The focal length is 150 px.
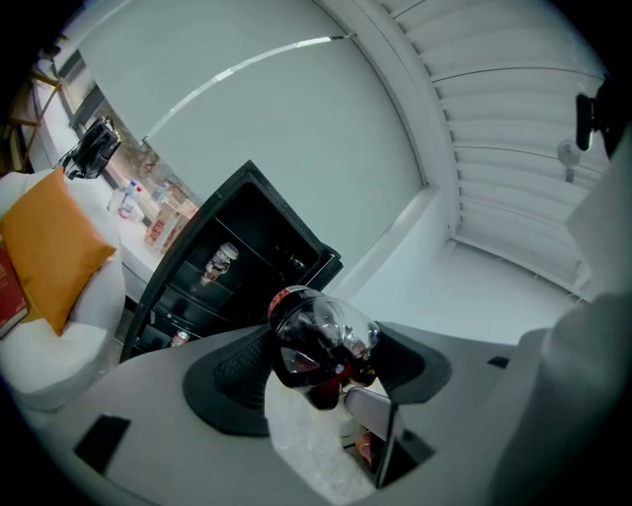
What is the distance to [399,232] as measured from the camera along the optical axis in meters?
1.34

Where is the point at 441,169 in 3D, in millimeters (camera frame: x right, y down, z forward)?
(1354, -897, 1220)

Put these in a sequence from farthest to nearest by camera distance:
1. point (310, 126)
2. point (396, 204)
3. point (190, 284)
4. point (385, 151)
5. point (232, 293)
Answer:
point (396, 204), point (385, 151), point (310, 126), point (232, 293), point (190, 284)

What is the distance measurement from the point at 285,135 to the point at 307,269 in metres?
0.83

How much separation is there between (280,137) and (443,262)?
7.637ft

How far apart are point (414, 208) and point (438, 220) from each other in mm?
480

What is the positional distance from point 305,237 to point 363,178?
949 millimetres

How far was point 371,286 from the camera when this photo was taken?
4.200ft

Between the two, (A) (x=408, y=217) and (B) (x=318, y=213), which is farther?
(A) (x=408, y=217)

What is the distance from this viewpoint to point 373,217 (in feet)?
4.25

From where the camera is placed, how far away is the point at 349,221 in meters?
1.19

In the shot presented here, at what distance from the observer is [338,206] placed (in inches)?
43.08

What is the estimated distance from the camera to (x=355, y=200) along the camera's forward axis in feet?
3.74

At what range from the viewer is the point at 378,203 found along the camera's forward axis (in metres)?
1.26

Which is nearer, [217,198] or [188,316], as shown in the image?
[217,198]

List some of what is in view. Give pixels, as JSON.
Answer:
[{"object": "bottle", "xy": [318, 341]}, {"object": "fridge", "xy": [232, 262]}]

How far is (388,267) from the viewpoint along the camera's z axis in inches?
51.27

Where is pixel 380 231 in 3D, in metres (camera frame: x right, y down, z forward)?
(0.622, -0.197, 1.397)
